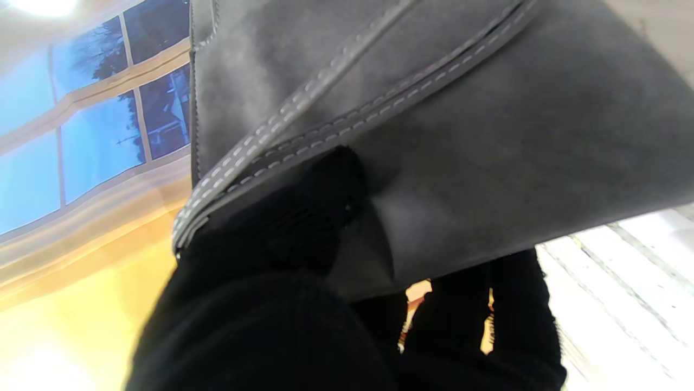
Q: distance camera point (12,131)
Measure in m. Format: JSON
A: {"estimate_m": 0.75}
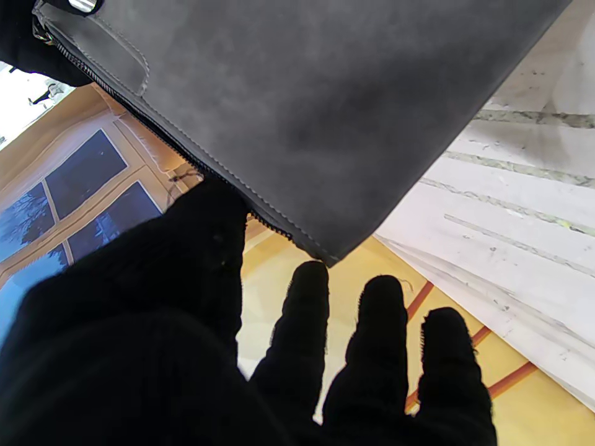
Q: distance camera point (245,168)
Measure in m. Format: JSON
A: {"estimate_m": 0.13}
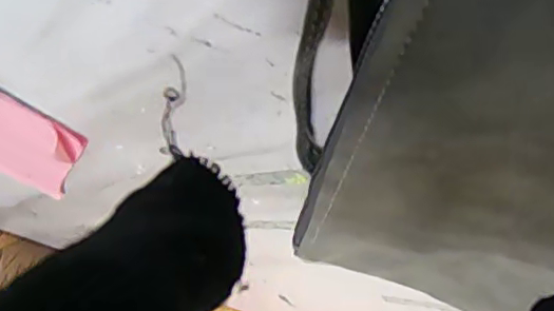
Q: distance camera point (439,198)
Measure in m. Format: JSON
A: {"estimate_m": 0.17}
